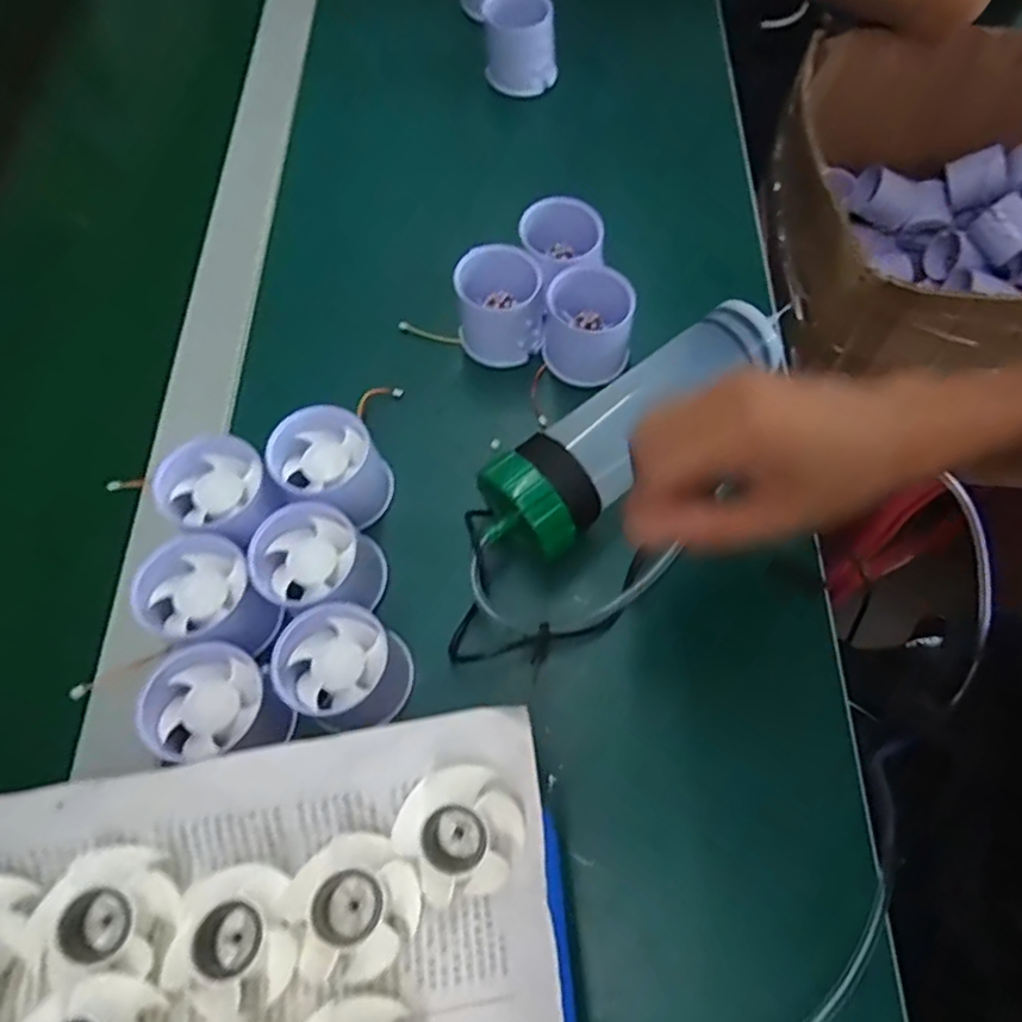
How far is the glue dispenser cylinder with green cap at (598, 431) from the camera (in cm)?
40.0
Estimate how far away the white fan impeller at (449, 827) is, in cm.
24.6
